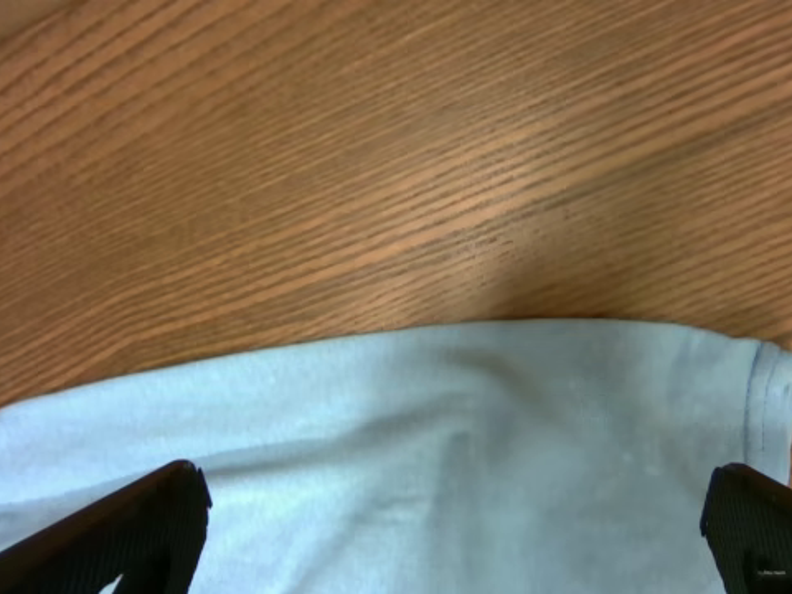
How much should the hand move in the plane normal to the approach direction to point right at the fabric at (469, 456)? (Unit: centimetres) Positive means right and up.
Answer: (+0.5, -8.5)
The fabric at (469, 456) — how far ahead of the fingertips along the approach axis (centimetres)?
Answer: 10.6
